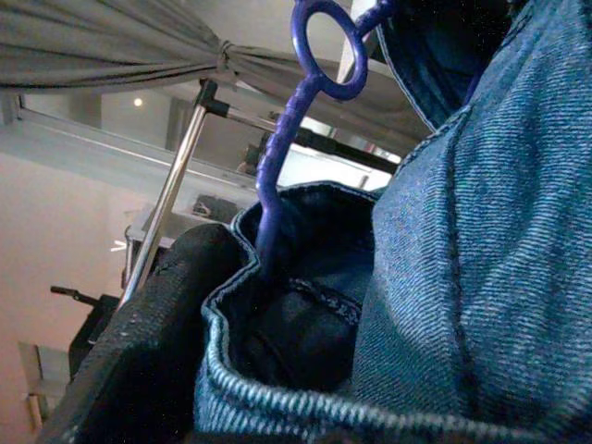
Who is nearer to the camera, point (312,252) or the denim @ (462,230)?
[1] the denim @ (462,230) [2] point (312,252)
1
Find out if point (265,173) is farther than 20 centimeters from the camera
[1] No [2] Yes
1
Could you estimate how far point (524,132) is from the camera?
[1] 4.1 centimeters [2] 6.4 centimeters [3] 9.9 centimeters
2
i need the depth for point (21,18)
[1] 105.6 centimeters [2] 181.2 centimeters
1
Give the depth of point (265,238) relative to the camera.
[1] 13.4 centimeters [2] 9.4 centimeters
2
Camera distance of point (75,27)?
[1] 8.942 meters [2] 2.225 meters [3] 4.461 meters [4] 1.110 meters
4
